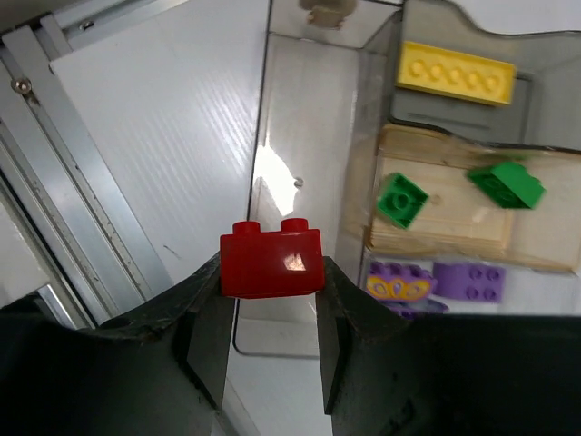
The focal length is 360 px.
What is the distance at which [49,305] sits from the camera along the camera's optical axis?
0.845 feet

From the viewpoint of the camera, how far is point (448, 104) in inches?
11.44

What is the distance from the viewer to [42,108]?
0.262 metres

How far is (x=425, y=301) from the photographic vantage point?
261mm

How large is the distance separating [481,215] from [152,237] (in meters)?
0.270

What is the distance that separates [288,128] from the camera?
0.902 feet

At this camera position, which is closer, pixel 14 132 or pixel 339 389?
pixel 339 389

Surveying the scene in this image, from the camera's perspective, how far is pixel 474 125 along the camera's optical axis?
296 millimetres

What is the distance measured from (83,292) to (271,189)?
16.6 centimetres

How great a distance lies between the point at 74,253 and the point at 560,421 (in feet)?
1.012

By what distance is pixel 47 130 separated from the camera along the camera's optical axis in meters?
0.264

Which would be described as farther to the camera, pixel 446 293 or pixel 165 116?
pixel 446 293

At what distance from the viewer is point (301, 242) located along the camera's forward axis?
114 mm

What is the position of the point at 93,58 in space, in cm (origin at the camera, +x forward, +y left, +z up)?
(25.3, 14.1, 11.7)

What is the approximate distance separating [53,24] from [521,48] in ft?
1.121

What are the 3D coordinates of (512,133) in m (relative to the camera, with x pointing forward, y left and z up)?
(0.301, -0.189, 0.075)

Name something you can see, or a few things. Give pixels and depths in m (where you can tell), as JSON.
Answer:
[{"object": "small red rectangular plastic brick", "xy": [270, 262], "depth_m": 0.113}, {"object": "flat yellow brick", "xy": [457, 73], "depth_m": 0.274}, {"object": "clear plastic divided tray", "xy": [304, 155]}]
